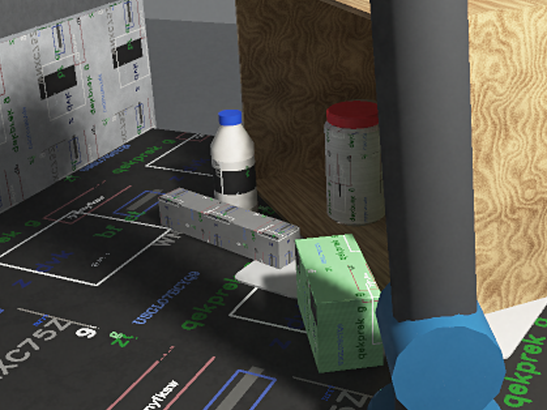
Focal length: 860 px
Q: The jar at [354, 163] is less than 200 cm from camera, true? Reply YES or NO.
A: YES
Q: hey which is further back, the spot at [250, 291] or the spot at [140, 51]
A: the spot at [140, 51]
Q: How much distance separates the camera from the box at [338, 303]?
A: approx. 79.8 cm
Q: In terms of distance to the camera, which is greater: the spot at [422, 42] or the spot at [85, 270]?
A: the spot at [85, 270]
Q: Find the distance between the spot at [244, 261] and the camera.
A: approx. 104.7 cm
